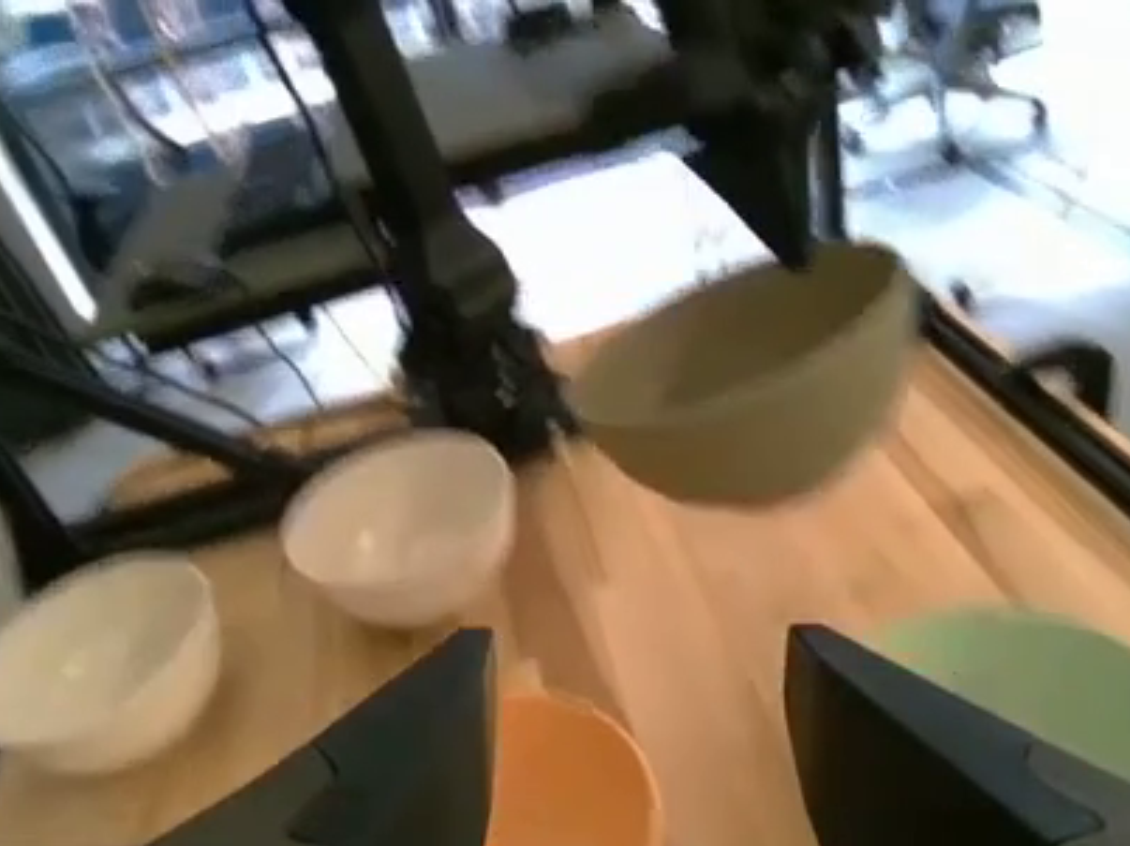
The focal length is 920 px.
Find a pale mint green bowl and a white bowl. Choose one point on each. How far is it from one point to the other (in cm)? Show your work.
Pale mint green bowl: at (1058, 675), depth ~ 40.8 cm
White bowl: at (88, 687), depth ~ 59.2 cm
Gap in the image plane ~ 53.2 cm
Depth gap = 59.2 - 40.8 = 18.4 cm
Total distance = sqrt(gap in the image plane**2 + depth gap**2) = sqrt(53.2**2 + 18.4**2) = 56.3 cm
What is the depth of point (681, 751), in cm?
48.9
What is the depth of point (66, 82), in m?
3.099
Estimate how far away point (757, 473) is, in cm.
34.6
